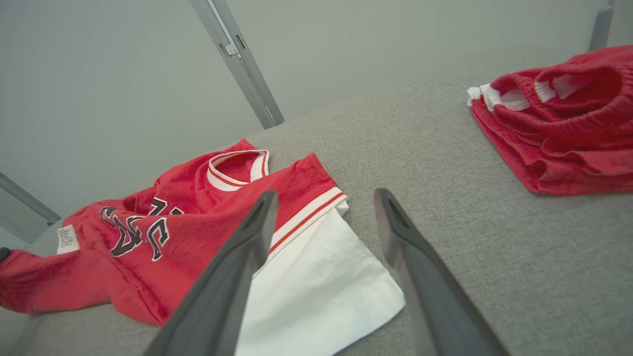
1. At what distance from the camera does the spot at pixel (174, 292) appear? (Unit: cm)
About 20.4 centimeters.
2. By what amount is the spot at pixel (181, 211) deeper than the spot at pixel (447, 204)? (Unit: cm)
About 10.6 centimeters.
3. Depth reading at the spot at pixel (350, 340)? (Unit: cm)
About 13.8 centimeters.
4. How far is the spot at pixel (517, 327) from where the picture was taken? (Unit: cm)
About 11.9 centimeters.
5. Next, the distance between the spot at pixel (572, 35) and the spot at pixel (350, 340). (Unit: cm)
About 99.4 centimeters.
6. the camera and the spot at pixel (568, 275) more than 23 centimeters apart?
No.
